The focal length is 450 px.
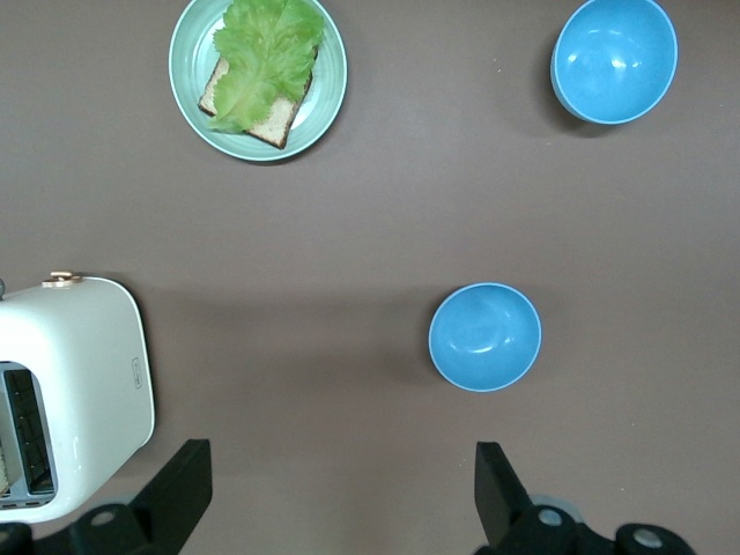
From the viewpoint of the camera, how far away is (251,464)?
613mm

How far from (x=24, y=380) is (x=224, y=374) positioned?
21.3 cm

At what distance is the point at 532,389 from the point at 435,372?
0.134 meters

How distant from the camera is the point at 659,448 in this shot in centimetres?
61.7

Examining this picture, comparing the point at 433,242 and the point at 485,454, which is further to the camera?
the point at 433,242

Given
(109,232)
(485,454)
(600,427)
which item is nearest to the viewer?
(485,454)

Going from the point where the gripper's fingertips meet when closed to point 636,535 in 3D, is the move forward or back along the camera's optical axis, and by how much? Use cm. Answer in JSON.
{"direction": "back", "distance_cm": 6.9}

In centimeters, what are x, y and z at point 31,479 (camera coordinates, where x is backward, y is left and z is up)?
(-45.1, 34.7, -20.0)

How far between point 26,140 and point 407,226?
473 mm

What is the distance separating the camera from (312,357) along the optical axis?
588 mm

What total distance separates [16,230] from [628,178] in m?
0.765

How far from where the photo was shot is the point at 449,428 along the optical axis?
0.607m

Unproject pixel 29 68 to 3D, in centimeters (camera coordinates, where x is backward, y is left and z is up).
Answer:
(-52.2, 40.3, 25.1)

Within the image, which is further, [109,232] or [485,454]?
[109,232]

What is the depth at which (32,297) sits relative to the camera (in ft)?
1.501

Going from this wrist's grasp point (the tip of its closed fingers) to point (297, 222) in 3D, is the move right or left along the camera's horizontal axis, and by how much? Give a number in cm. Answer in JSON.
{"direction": "left", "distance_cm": 8.4}

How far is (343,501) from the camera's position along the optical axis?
0.624 metres

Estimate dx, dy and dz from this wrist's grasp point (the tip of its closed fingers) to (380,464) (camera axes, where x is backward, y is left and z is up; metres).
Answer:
(-0.451, -0.020, -0.188)

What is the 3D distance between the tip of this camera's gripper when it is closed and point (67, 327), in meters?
0.402

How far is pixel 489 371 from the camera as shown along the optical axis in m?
0.560

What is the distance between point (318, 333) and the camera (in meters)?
0.582

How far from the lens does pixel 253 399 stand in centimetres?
59.7

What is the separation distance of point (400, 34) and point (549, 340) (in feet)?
1.390

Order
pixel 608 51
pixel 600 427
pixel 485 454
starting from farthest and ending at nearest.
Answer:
pixel 600 427
pixel 608 51
pixel 485 454

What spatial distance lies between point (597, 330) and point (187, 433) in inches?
22.21

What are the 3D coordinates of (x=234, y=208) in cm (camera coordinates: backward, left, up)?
(-55.4, 17.3, 9.1)

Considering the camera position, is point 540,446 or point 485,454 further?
point 540,446
